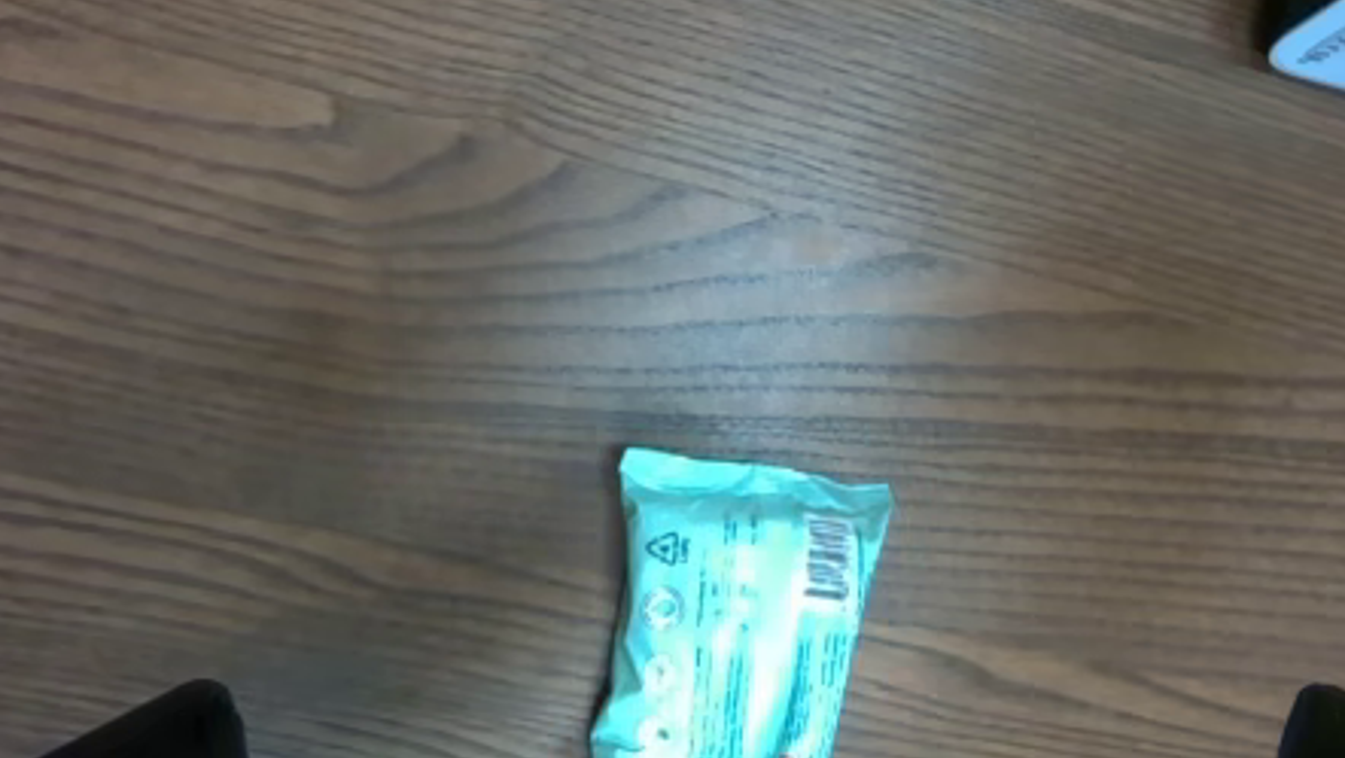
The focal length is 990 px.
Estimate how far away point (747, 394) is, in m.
0.308
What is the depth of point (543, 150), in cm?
29.4
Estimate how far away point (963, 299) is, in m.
0.320
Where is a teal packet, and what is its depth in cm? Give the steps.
Location: (753, 537)
Edges: (612, 668), (840, 705)
Size in the image = sqrt((840 - 612)^2 + (705 - 668)^2) = 231 px
Actual size: about 6.7 cm
Distance from the camera = focal length * actual size / size in the image = 990 * 6.7 / 231 = 28.7 cm
